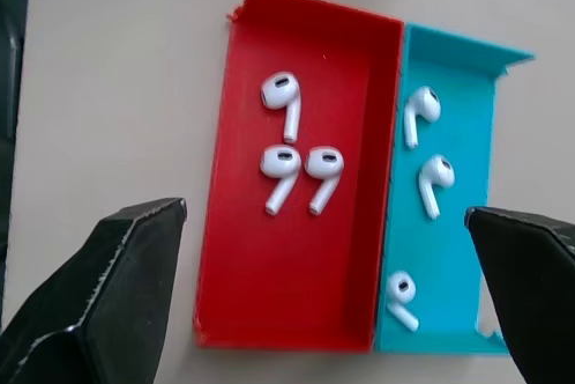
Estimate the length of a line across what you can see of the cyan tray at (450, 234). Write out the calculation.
Physical size ≈ 14.8 cm
Edge pixels: (440, 353), (468, 39)
Apparent size = √((468 - 440)² + (353 - 39)²) = 315 px
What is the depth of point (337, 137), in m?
0.222
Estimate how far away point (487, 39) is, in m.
0.252
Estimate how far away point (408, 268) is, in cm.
22.8
